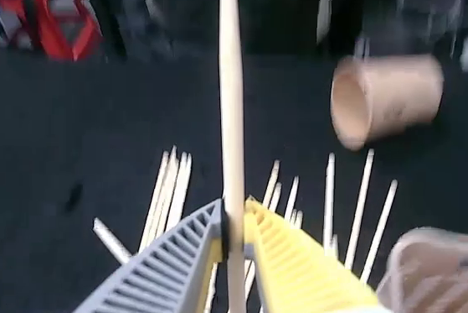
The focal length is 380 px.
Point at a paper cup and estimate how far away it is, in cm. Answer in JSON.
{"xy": [383, 106], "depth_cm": 34.7}
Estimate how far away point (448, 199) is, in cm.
35.9
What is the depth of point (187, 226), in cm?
11.6
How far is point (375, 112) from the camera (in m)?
0.35
